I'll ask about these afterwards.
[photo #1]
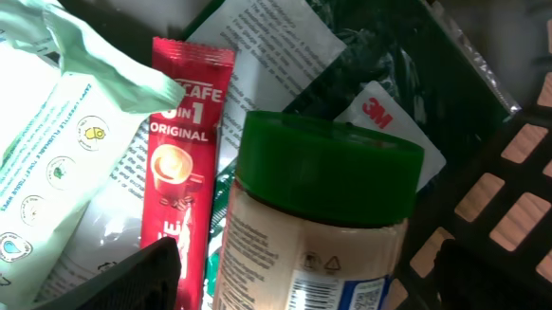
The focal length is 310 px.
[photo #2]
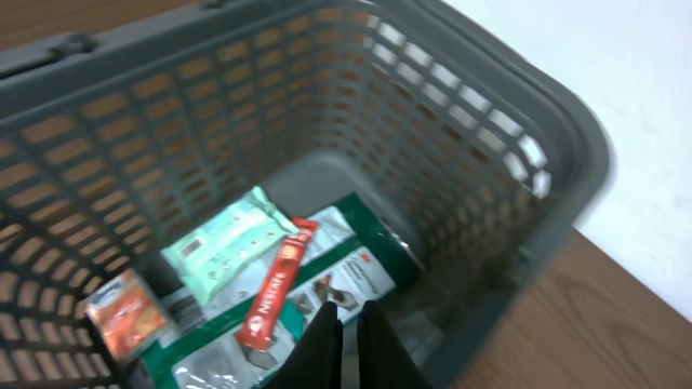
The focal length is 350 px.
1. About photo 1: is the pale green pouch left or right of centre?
Left
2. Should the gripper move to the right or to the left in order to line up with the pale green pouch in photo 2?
Left
